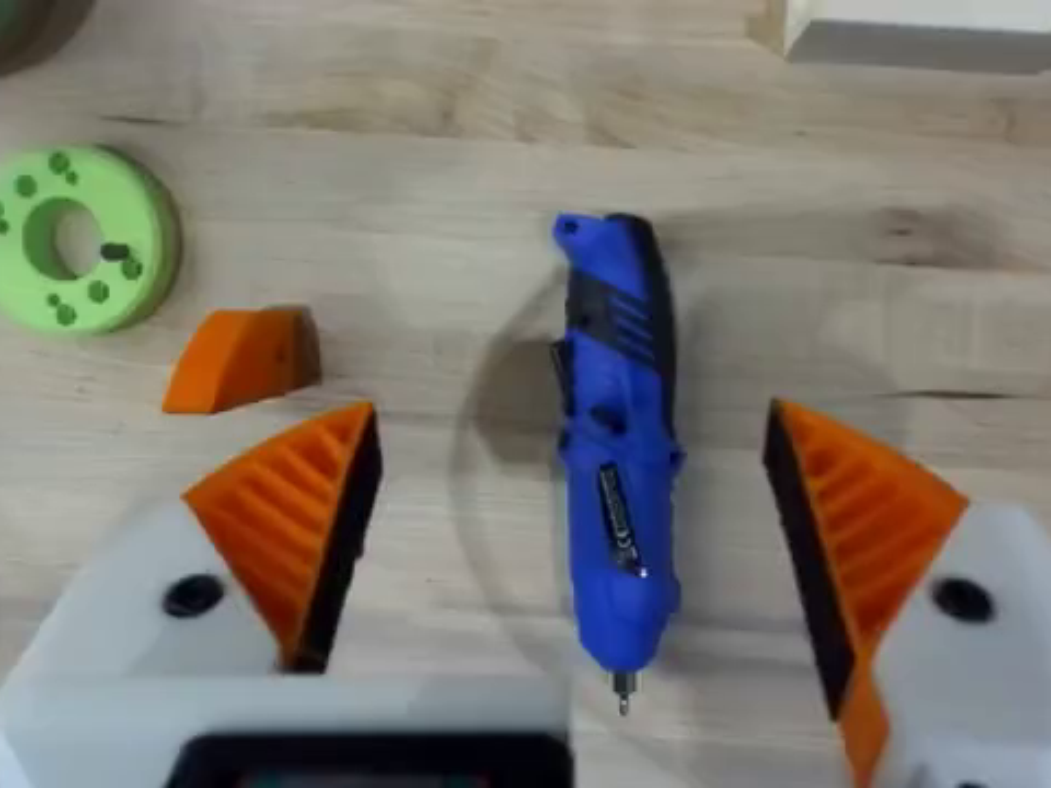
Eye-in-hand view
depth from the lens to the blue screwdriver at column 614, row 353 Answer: Approximately 34.0 cm.
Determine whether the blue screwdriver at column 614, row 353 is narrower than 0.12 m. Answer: Yes.
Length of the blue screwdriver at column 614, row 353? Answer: Approximately 21.5 cm.
